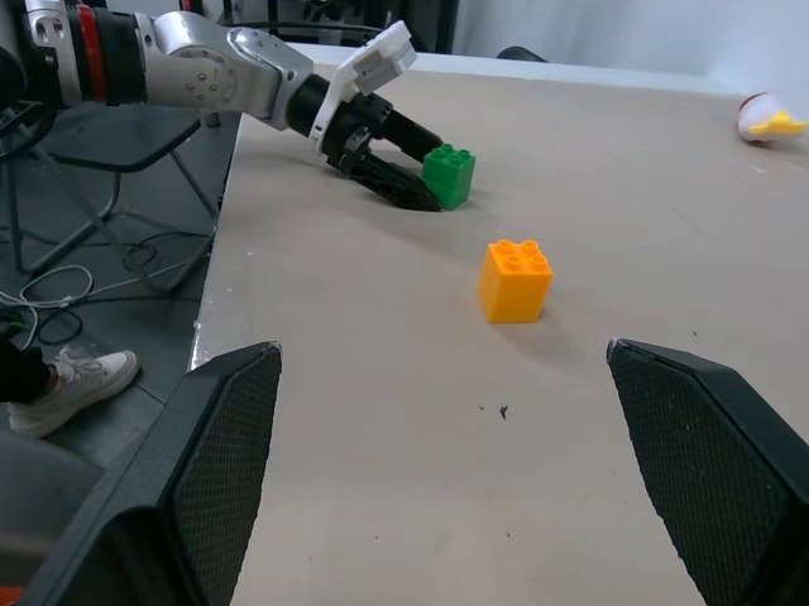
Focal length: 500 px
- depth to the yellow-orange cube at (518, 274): 27 centimetres.
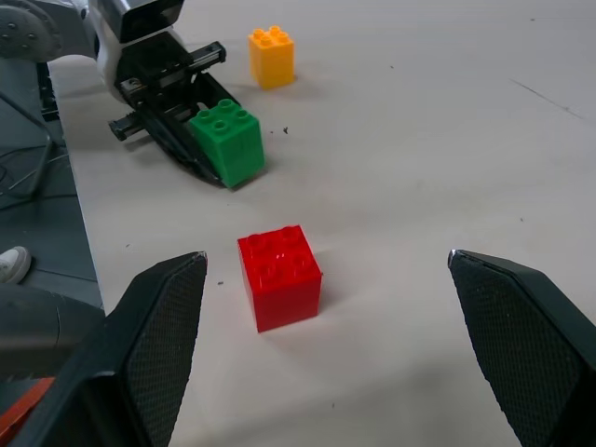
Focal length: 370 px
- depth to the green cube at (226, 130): 21 centimetres.
